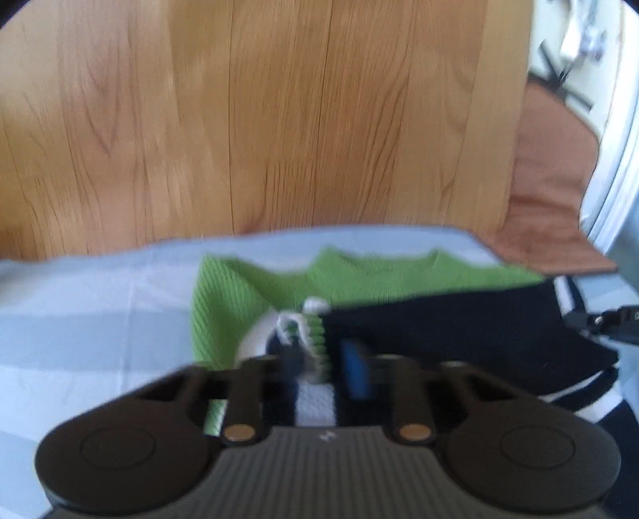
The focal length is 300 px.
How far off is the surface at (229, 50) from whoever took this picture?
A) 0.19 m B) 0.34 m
A
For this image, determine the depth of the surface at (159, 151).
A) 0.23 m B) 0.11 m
A
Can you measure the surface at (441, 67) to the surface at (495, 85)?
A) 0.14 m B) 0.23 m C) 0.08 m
C
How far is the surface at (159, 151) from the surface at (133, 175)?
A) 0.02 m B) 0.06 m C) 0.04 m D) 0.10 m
C
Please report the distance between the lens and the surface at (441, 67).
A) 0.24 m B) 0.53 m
A
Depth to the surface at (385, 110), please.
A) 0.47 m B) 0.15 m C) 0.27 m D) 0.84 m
C
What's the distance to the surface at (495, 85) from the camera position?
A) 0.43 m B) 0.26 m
B
